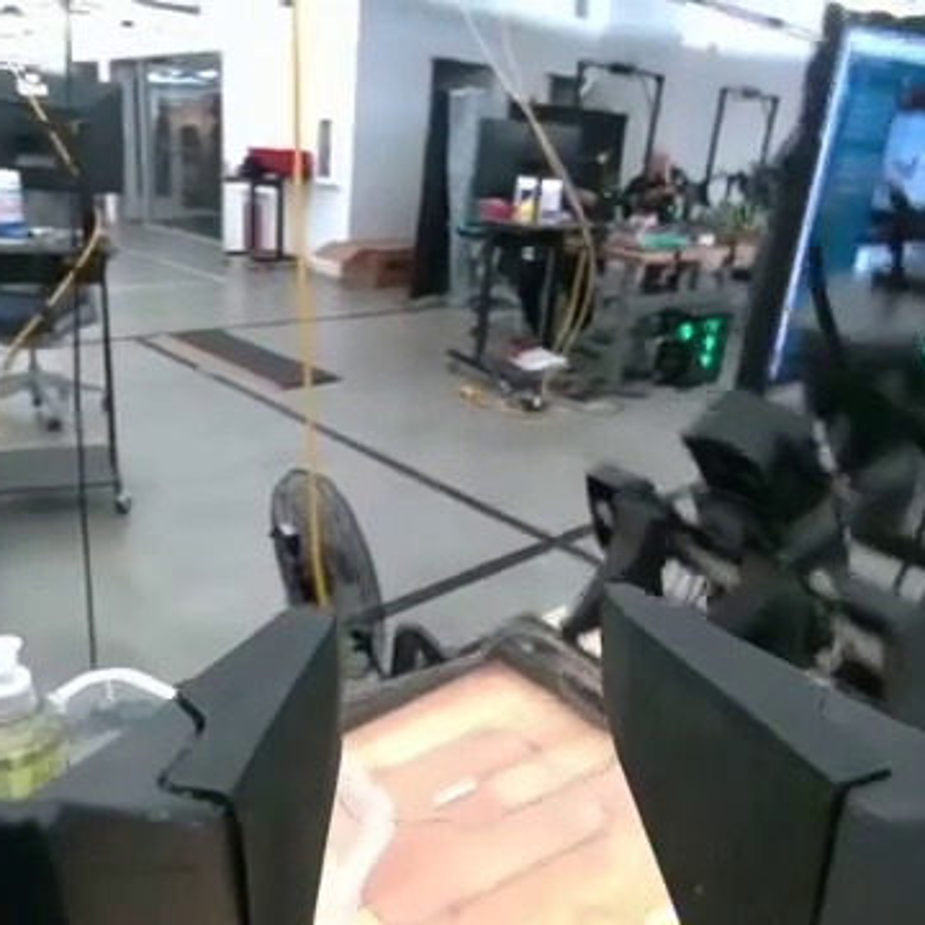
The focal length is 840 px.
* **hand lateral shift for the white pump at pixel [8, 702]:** Left: 217 mm.
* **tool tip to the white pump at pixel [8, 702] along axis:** 286 mm.
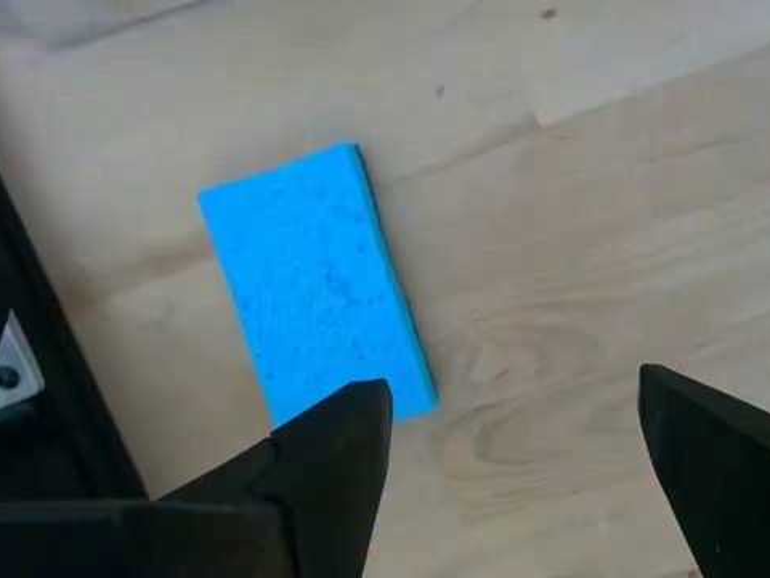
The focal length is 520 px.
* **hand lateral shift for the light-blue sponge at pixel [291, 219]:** Left: 73 mm.
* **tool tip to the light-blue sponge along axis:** 91 mm.
